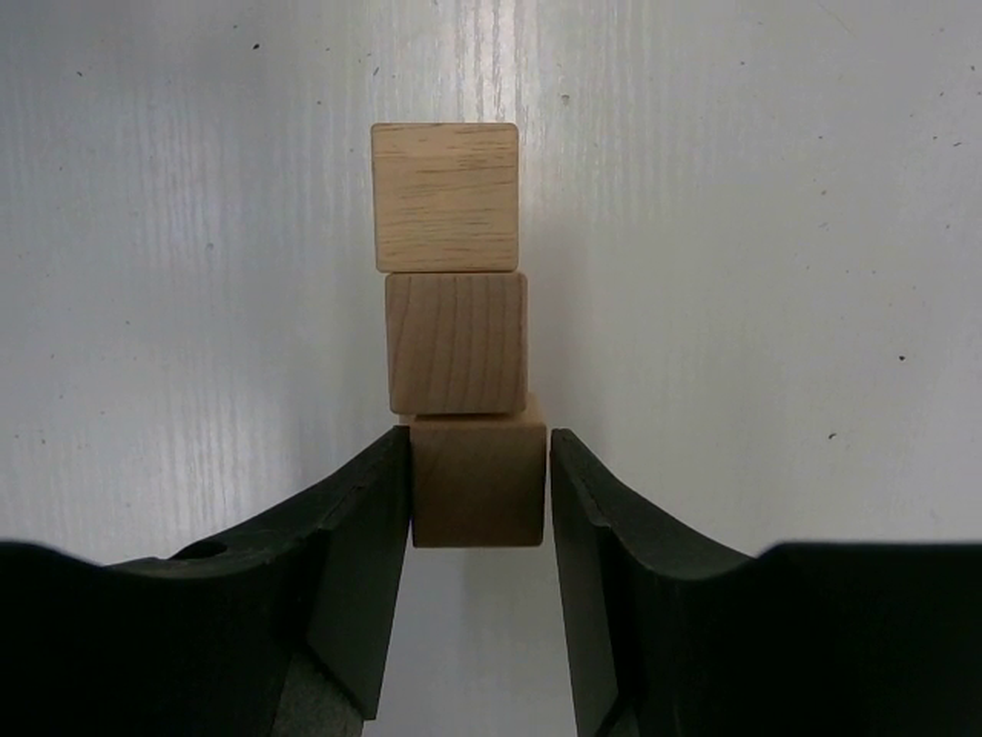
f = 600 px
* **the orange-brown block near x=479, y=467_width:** 2.9 centimeters.
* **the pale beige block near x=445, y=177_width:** 2.9 centimeters.
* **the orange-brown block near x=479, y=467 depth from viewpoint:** 13.2 centimeters.
